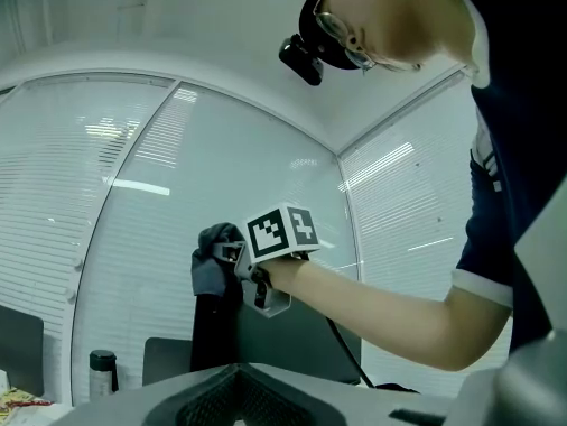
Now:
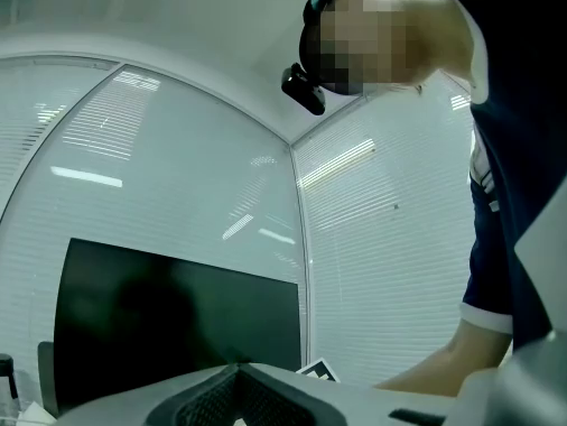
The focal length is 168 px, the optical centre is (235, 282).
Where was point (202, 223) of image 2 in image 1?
hidden
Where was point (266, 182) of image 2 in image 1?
[321, 195]
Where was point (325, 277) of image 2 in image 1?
[376, 284]
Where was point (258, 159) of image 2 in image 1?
[312, 174]
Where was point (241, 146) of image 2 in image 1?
[297, 162]
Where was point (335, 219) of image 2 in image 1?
[384, 230]
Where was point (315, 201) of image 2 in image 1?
[365, 212]
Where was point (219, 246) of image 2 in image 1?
hidden
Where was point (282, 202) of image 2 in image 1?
[336, 214]
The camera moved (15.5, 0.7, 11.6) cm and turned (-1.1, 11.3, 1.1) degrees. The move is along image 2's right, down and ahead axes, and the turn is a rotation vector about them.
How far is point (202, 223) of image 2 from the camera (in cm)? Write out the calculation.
Match in image 1: hidden, so can't triangulate
Depth by eye ≈ 59.8 cm
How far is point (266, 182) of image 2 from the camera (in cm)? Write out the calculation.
Match in image 1: (321, 195)
Lens distortion: too large to triangulate
Depth by eye ≈ 84.1 cm
